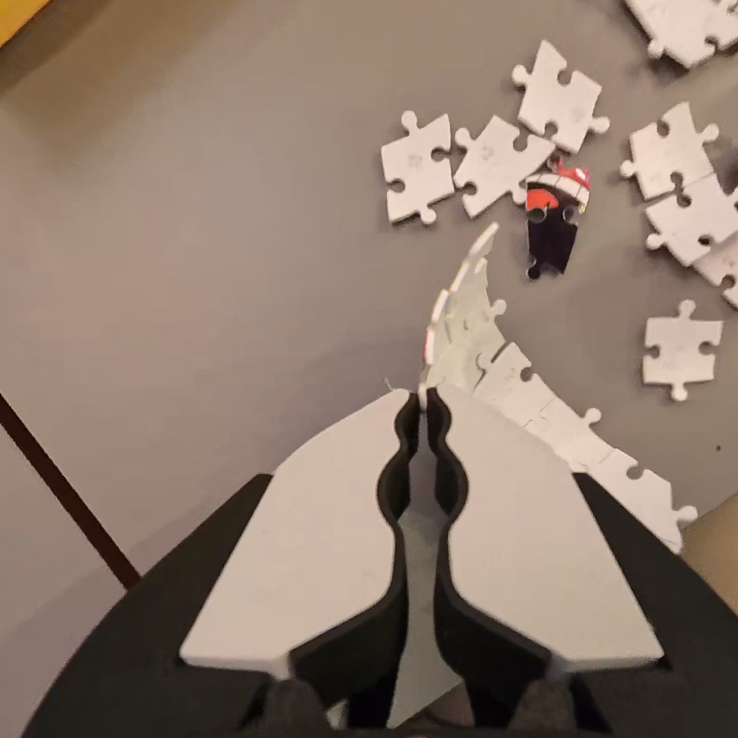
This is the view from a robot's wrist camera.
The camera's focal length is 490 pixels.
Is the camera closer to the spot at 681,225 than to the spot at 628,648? nope
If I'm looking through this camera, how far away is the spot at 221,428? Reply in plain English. About 19.1 cm.
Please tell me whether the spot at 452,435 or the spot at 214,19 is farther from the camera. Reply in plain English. The spot at 214,19 lies farther out.
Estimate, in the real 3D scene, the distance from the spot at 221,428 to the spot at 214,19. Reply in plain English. About 14.7 cm, straight-line.
